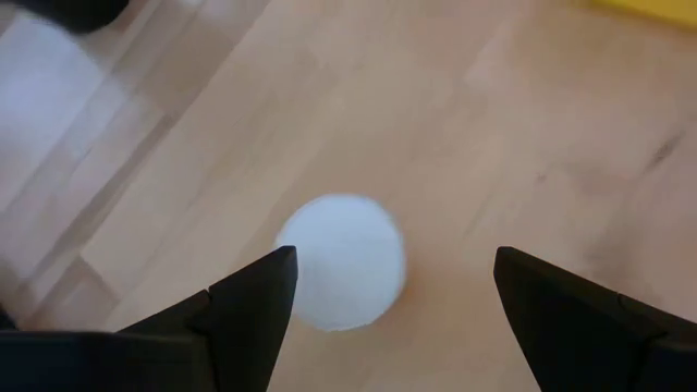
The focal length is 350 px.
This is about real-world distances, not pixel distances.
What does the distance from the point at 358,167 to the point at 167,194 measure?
11.9 cm

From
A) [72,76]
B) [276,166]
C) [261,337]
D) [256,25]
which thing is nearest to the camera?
[261,337]

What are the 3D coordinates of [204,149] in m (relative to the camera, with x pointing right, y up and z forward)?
(-0.090, 0.031, 0.216)

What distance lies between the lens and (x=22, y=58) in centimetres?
27.0

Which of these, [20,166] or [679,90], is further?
[20,166]

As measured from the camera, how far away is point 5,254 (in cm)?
22.6

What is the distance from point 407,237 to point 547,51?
0.125 meters

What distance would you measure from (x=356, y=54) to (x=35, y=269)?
0.787 feet

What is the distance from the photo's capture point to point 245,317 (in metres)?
0.071

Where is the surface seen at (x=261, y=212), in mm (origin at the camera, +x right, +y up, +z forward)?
(-50, -7, 198)

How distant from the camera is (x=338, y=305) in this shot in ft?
0.366

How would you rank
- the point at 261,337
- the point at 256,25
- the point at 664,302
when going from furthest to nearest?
1. the point at 256,25
2. the point at 664,302
3. the point at 261,337

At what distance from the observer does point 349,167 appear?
7.64 inches

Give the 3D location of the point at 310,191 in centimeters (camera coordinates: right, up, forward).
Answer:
(-2.2, 0.5, 19.5)

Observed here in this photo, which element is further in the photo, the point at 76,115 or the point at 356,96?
the point at 76,115

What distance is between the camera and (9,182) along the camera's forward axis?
0.792ft

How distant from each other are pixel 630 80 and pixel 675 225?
0.244 feet

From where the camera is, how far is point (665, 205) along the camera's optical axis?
15.8 centimetres

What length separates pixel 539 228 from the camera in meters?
0.166

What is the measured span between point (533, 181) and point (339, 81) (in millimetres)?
120

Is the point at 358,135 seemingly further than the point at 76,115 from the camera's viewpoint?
No

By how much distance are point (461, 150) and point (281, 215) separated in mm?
102

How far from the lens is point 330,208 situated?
118mm
